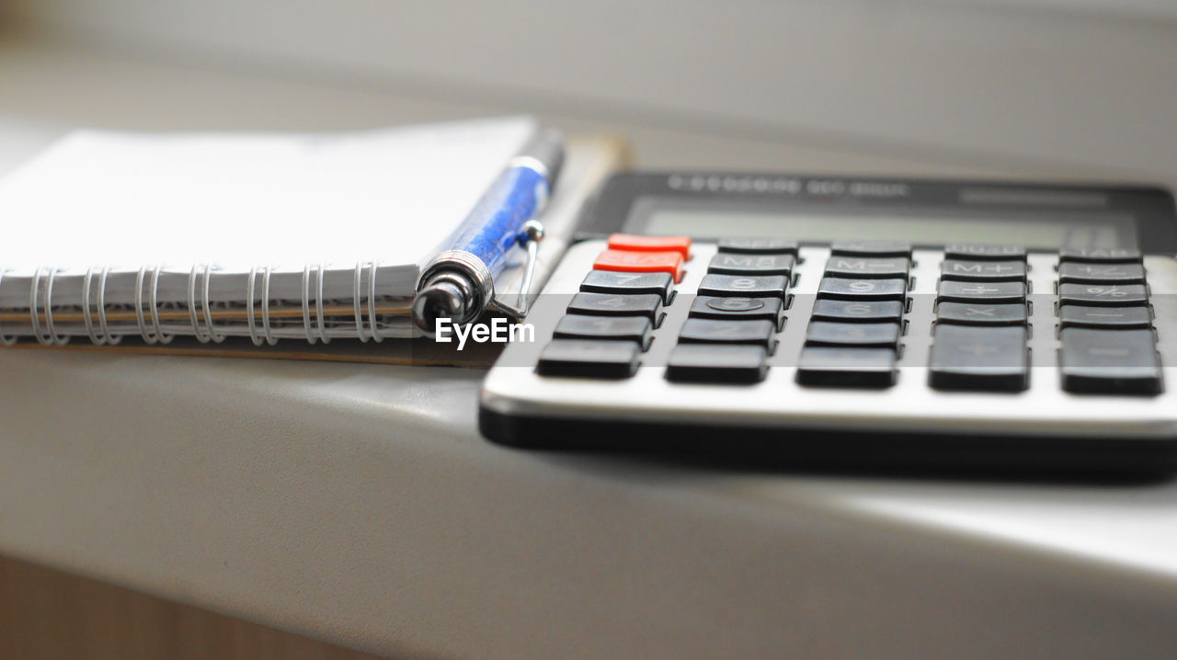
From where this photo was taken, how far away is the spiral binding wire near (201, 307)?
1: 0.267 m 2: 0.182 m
1
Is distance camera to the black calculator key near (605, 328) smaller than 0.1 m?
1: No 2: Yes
1
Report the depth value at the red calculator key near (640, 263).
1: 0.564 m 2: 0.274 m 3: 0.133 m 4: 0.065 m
2
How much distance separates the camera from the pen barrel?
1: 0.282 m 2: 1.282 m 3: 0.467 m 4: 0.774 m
1
